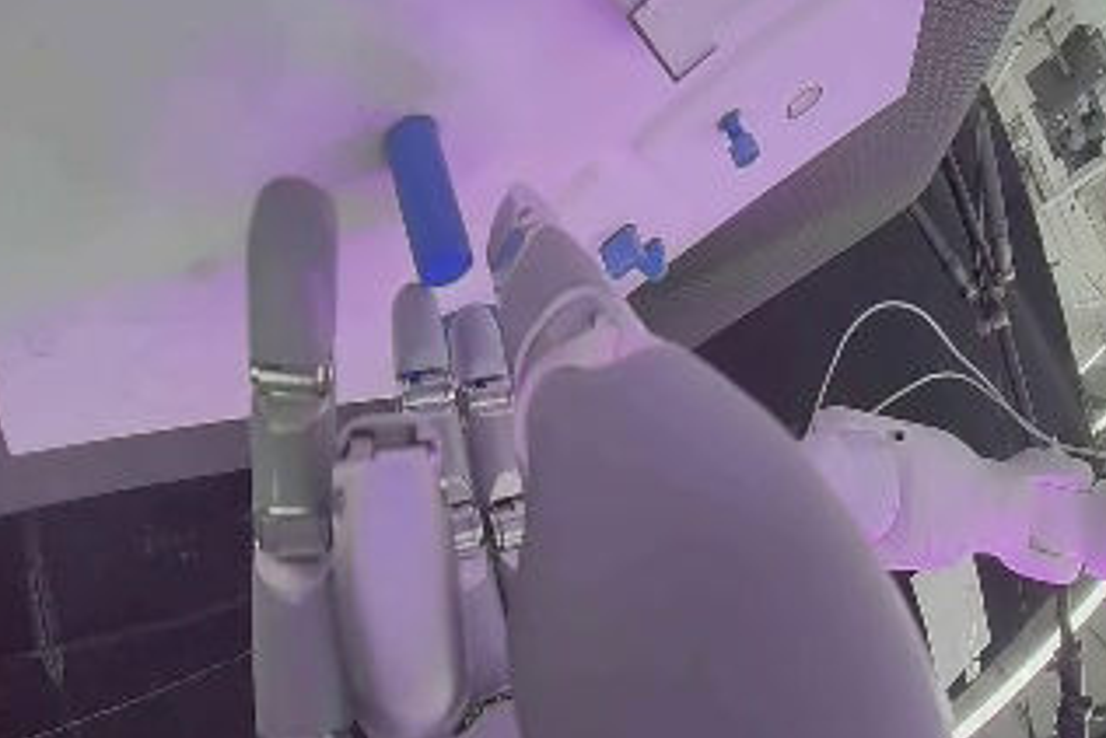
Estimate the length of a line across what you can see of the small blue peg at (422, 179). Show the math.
Real size ≈ 4.5 cm
Opposite edges: (406, 116), (450, 285)
Size in pixels = sqrt((450 - 406)^2 + (285 - 116)^2) = 175 px
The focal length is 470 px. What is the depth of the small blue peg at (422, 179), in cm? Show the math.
Distance from the camera = focal length * real size / size in pixels = 470 * 4.5 / 175 = 12.1 cm
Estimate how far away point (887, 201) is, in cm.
51.4
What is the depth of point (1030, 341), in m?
1.032
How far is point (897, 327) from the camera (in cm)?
68.6
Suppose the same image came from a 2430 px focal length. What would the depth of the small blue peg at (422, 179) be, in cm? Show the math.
Distance from the camera = focal length * real size / size in pixels = 2430 * 4.5 / 175 = 62.5 cm
